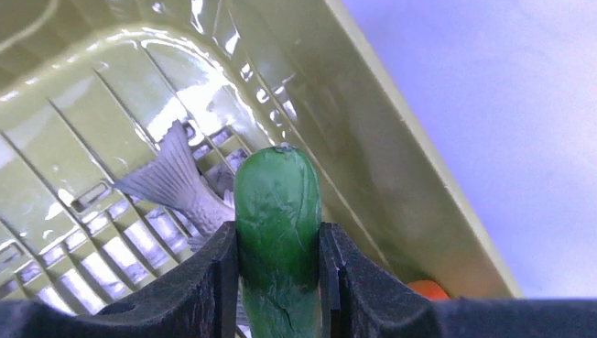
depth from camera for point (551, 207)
34.6 centimeters

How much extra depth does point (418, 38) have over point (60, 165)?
6.2 centimeters

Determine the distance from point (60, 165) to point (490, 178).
32.4 centimeters

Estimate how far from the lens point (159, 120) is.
26.6 centimeters

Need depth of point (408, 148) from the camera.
14.9 centimeters

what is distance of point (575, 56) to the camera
34.0 centimeters

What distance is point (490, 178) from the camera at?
33.3 centimeters

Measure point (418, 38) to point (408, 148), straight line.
19.7 centimeters

